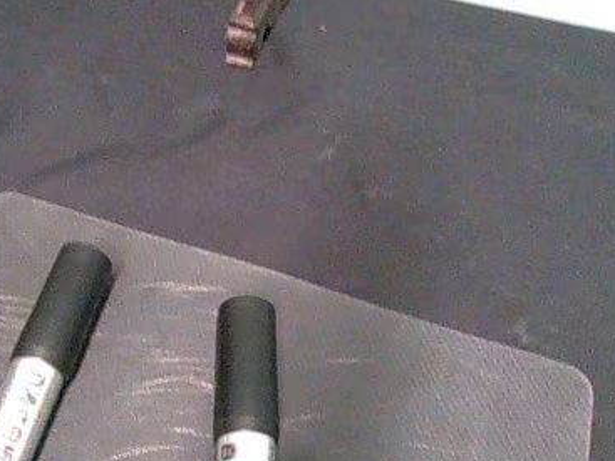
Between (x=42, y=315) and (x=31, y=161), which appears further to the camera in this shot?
(x=31, y=161)

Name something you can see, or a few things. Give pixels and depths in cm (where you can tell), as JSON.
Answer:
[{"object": "water-based marker", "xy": [248, 378]}, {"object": "mat", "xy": [438, 446], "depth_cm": 20.4}]

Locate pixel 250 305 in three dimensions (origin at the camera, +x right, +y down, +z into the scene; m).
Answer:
(-0.016, 0.021, 0.179)

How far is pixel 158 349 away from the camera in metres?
0.215

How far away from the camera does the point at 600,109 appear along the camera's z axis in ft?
1.061

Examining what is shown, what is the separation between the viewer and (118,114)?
29.2cm

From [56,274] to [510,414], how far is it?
0.504ft

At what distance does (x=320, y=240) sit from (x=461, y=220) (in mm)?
57

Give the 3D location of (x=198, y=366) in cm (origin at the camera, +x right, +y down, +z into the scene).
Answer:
(-3.6, 4.5, 21.2)

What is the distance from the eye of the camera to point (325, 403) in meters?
0.209

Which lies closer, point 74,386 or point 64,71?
point 74,386

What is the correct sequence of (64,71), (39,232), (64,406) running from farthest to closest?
1. (64,71)
2. (39,232)
3. (64,406)

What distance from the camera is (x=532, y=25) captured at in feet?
1.200

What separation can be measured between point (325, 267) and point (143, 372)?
0.257 feet

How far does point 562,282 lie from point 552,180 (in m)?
0.054

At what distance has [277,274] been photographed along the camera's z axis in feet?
0.793

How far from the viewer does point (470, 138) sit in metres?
0.302

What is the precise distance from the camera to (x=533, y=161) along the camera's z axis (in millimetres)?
296
